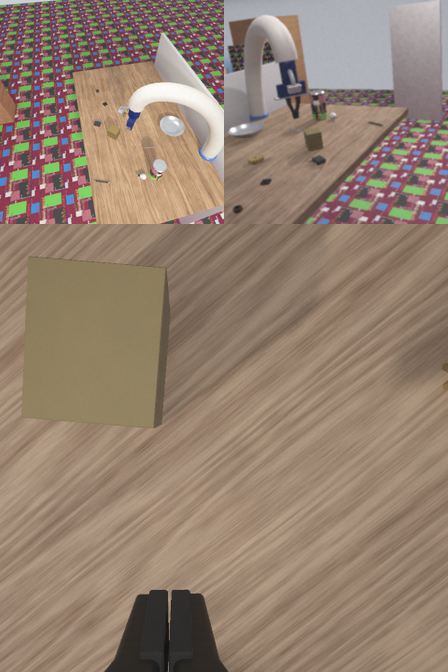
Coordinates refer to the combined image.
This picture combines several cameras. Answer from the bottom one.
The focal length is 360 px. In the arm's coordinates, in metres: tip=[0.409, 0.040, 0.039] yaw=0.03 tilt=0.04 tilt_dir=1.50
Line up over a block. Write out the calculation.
Block: pixel (95, 343)
Going straight down, the gripper lands at: (174, 526)
Gap right in the picture ≈ -0.026 m
Gap up in the picture ≈ 0.088 m
Picture right, in the arm's axes = (cos(yaw), sin(yaw)) = (cos(0.03), sin(0.03)) = (1.000, 0.030)
Picture up, in the arm's axes = (-sin(yaw), cos(yaw)) = (-0.030, 1.000)
Move = gap right * picture right + gap up * picture up = -0.026 * (1.000, 0.030) + 0.088 * (-0.030, 1.000) = (-0.029, 0.087) m
New position = tip + move = (0.409, 0.040) + (-0.029, 0.087) = (0.380, 0.127) m
Distance to move = sqrt((-0.029)^2 + 0.087^2) = 0.092 m
Lined up before moving (within 0.02 m)? 0.092 >= 0.02, so no
